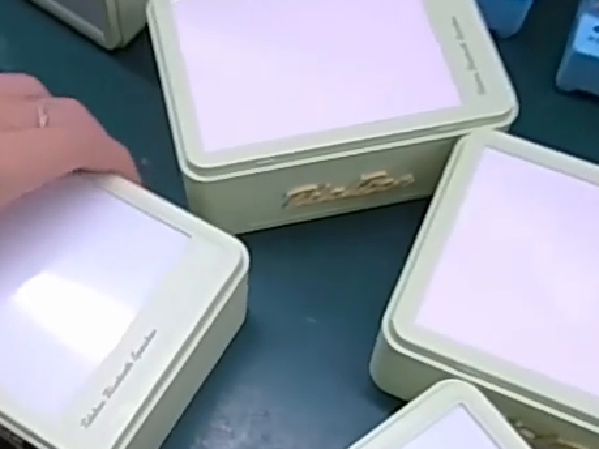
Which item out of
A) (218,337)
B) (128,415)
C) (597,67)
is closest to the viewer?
(128,415)

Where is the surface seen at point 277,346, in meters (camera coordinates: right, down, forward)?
(-0.010, 0.053, 0.320)

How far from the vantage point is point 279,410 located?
12.04 inches

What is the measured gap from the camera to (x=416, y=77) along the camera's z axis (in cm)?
33.1

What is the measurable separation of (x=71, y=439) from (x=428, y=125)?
0.612 ft

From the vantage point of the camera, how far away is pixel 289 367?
0.316 metres

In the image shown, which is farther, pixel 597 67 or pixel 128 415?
pixel 597 67

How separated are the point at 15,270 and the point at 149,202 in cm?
5.6

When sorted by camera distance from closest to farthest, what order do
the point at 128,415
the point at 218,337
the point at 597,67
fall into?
the point at 128,415 → the point at 218,337 → the point at 597,67

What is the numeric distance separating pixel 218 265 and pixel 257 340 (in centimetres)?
5.6

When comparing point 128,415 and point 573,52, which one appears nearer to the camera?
point 128,415

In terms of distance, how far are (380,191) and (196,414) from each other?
0.126 meters

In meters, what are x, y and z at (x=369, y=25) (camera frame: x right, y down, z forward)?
(0.029, -0.084, 0.346)

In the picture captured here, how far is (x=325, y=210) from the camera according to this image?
34.0cm

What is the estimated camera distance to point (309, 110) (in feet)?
1.067

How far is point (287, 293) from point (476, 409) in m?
0.106

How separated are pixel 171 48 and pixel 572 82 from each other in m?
0.194

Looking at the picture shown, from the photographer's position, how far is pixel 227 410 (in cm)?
30.5

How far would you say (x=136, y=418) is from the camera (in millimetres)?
251

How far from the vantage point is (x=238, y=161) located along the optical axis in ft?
1.010

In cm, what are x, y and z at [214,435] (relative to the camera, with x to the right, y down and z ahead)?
(-3.5, 8.7, 30.0)

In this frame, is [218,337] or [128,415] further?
[218,337]

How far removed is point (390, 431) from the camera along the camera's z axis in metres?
0.252
